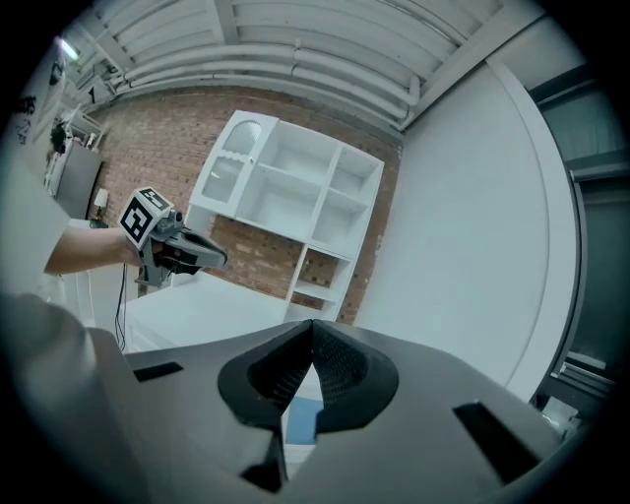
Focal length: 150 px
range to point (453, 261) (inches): 21.0
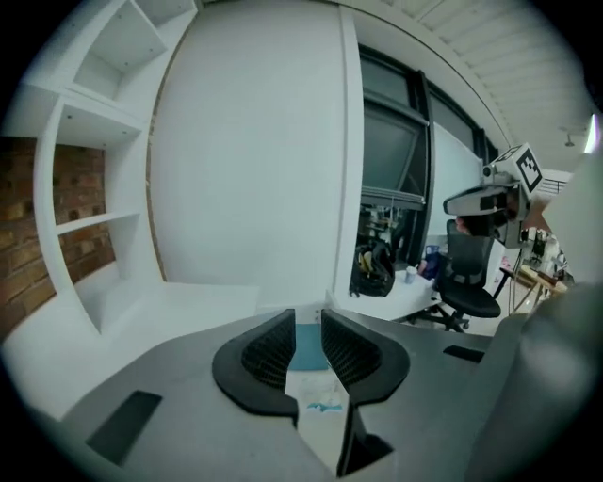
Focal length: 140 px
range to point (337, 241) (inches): 31.2
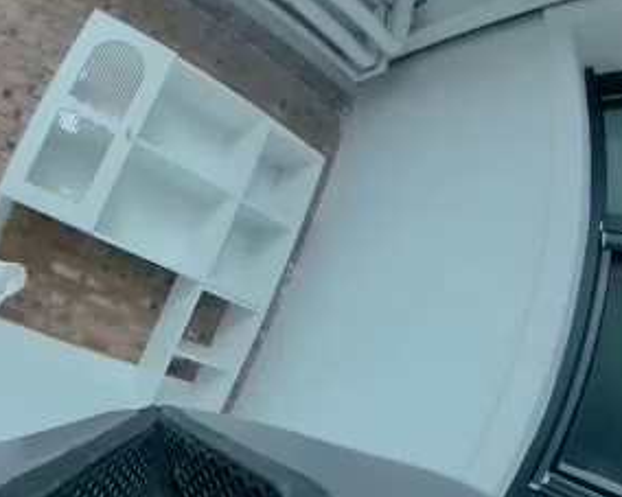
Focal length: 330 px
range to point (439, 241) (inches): 50.9
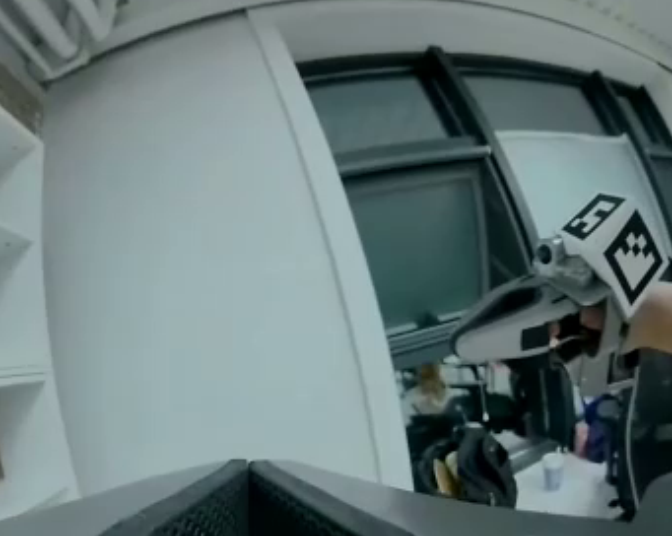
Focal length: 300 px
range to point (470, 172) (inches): 63.2
